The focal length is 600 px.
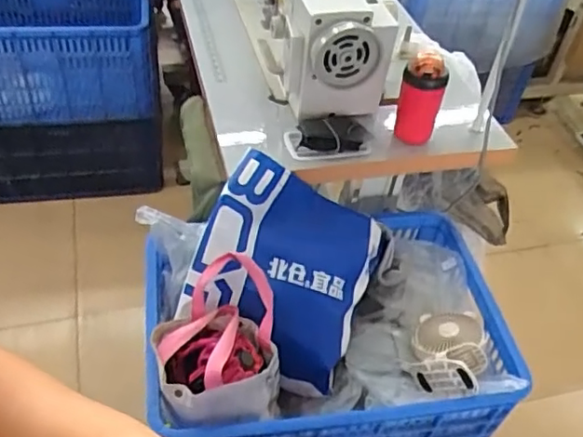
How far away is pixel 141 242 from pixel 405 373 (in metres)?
1.005

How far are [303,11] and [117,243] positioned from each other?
1.051 m

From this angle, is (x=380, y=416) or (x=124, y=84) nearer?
(x=380, y=416)

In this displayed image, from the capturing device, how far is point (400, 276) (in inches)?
43.20

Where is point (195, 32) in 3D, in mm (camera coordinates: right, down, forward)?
(-213, -412, 1322)

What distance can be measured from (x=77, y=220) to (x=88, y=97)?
0.406 metres

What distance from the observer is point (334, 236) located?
1002 mm

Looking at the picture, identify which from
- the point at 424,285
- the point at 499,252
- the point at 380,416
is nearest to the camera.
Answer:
the point at 380,416

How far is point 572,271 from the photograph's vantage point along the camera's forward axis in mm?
1925

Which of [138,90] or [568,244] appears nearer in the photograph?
[138,90]

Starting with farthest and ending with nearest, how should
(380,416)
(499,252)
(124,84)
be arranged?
(499,252)
(124,84)
(380,416)

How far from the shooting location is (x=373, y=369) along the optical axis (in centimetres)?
98.6

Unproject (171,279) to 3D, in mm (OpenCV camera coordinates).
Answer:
(-198, 101, 992)

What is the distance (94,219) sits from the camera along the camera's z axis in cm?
184.4

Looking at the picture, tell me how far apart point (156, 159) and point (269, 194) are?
982 mm

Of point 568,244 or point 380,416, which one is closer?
point 380,416

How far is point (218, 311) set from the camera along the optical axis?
893mm

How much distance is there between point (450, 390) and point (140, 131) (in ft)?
3.909

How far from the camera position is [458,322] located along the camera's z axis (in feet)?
3.470

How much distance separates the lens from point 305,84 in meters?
1.004

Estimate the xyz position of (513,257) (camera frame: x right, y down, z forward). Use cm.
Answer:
(70.7, 12.3, 190.3)

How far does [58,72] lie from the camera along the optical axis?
159.8cm

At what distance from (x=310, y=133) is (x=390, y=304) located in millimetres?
345
